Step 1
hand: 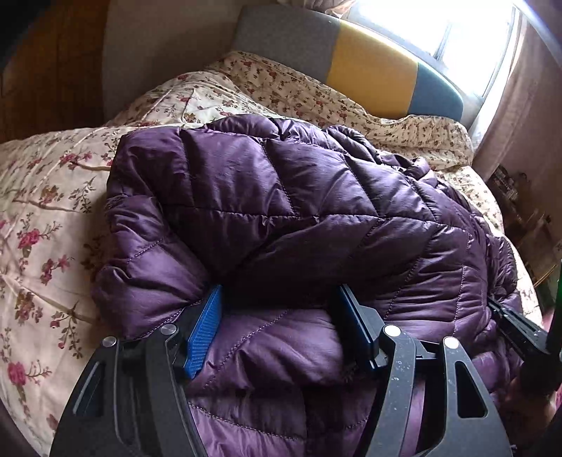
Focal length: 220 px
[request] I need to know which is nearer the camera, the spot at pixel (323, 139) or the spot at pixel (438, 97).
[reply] spot at pixel (323, 139)
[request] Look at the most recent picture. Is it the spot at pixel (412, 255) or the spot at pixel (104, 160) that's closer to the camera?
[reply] spot at pixel (412, 255)
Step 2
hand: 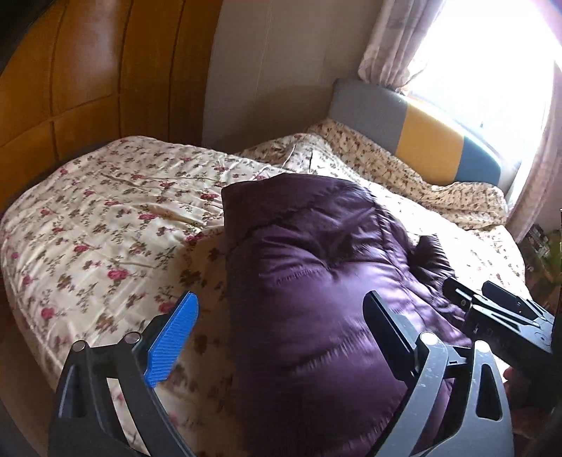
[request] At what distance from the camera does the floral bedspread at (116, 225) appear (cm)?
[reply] 26.1
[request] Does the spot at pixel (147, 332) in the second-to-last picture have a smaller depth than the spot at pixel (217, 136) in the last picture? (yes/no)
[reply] Yes
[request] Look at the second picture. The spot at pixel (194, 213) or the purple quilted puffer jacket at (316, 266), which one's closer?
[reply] purple quilted puffer jacket at (316, 266)
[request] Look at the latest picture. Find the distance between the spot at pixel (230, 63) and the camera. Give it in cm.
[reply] 112.4
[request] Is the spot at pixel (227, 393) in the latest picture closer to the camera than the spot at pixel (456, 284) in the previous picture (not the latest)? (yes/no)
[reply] No
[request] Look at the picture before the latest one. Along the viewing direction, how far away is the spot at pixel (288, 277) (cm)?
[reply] 11.4
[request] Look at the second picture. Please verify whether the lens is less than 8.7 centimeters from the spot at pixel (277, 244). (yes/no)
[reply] No
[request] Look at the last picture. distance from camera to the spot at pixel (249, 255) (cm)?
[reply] 16.9
